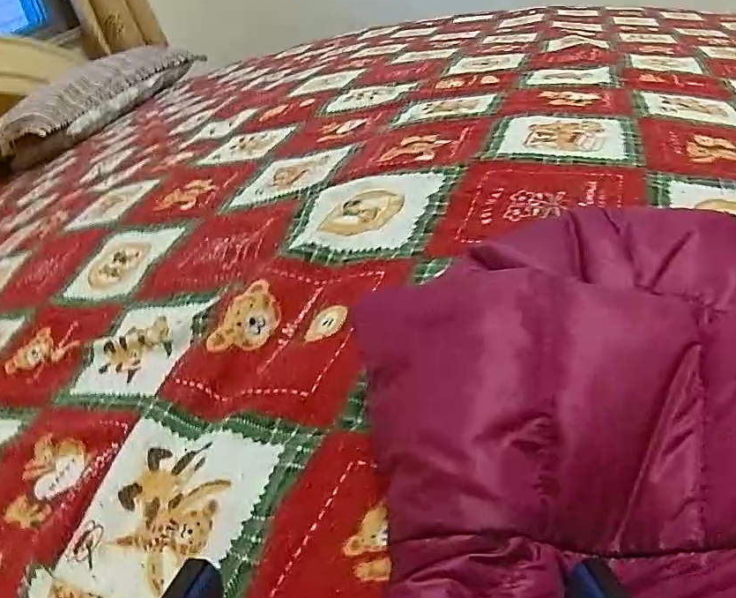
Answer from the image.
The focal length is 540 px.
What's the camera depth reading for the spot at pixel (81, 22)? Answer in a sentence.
Measured from the camera, the spot at pixel (81, 22) is 1460 mm away.
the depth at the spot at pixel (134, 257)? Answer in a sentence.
Measured from the camera, the spot at pixel (134, 257) is 360 mm away.
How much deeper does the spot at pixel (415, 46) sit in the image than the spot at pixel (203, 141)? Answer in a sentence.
Relative to the camera, the spot at pixel (415, 46) is deeper than the spot at pixel (203, 141) by 187 mm.
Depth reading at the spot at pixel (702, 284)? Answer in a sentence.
Relative to the camera, the spot at pixel (702, 284) sits at a depth of 154 mm.
